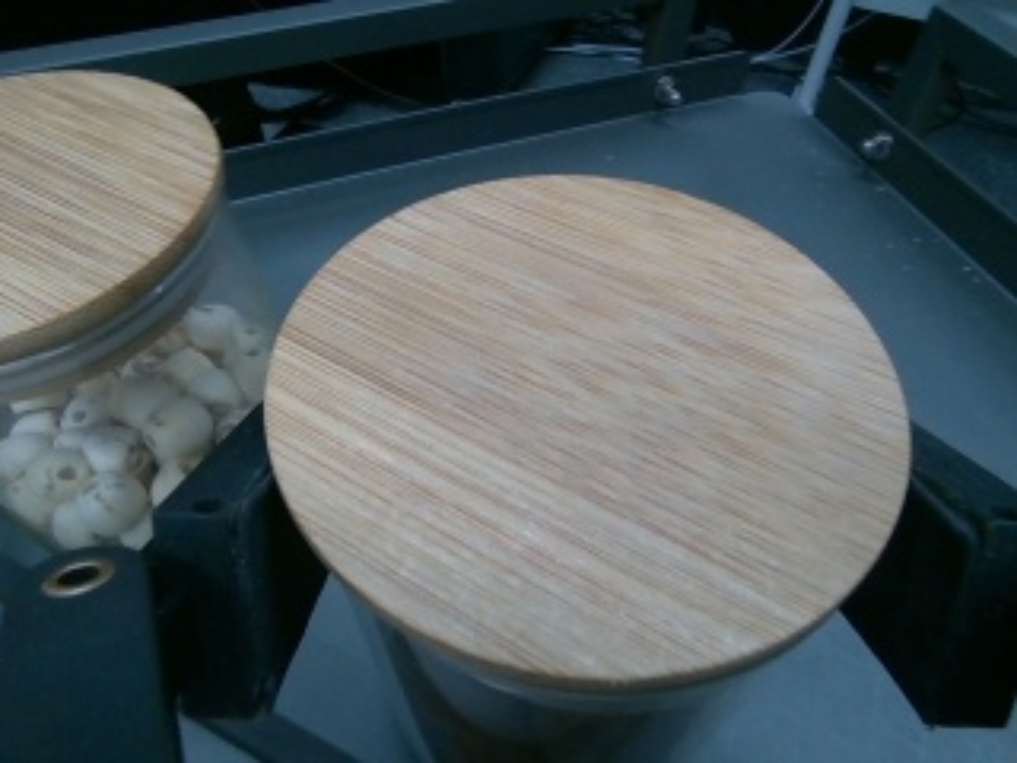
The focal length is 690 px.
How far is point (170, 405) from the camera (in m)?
0.111
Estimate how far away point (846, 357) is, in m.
0.072
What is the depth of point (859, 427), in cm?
6.7
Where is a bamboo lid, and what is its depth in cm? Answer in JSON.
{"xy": [583, 421], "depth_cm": 6.7}
